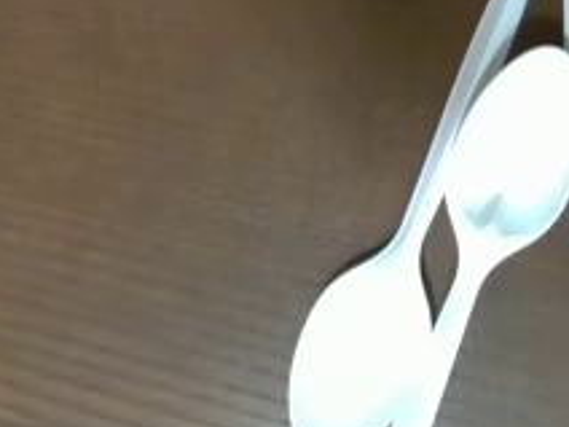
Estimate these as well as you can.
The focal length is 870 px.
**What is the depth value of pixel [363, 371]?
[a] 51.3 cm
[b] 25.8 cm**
b

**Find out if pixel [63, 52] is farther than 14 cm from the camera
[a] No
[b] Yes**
b

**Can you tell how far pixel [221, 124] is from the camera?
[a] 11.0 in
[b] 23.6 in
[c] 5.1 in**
a

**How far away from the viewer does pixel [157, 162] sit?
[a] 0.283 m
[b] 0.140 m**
a

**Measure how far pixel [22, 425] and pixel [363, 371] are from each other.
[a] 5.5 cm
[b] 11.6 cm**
b

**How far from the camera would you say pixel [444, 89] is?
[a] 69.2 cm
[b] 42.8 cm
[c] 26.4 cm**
c

